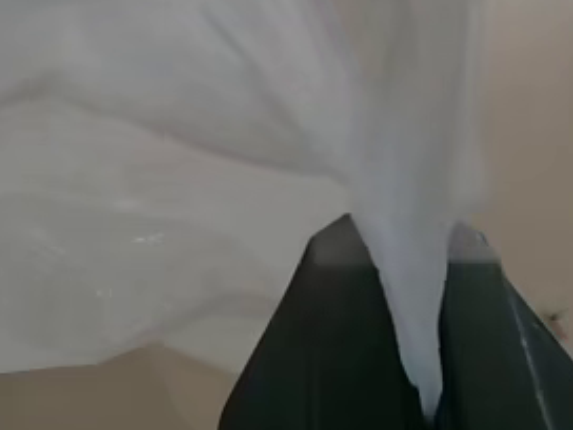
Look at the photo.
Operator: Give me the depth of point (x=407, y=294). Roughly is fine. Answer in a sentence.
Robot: From the lens, point (x=407, y=294) is about 7 centimetres away.
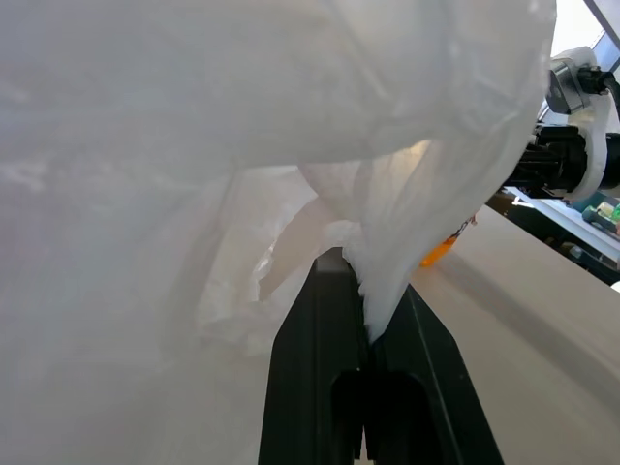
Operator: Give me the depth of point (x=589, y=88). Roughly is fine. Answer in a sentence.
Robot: From the lens, point (x=589, y=88) is about 29 centimetres away.
